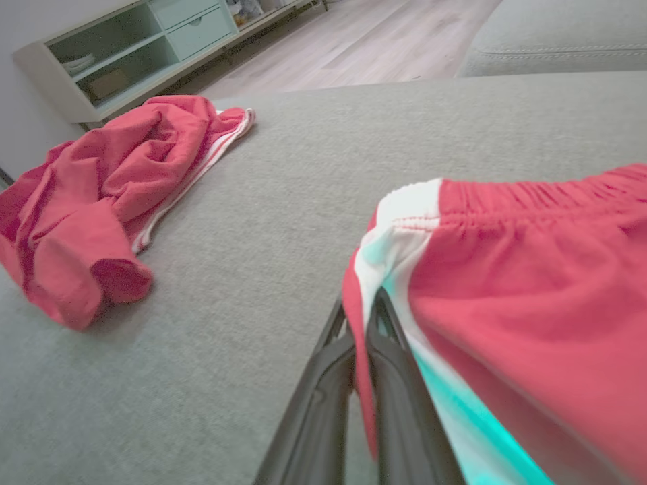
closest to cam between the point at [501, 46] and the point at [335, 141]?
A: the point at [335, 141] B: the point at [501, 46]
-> A
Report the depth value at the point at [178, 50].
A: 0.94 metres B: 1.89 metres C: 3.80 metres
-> B
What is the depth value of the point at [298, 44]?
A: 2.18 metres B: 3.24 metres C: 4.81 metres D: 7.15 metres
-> A
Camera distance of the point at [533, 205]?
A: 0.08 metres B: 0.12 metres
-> B
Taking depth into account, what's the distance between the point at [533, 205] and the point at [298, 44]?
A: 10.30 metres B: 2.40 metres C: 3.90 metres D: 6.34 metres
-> B
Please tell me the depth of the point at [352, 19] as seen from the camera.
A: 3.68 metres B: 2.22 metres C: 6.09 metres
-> B
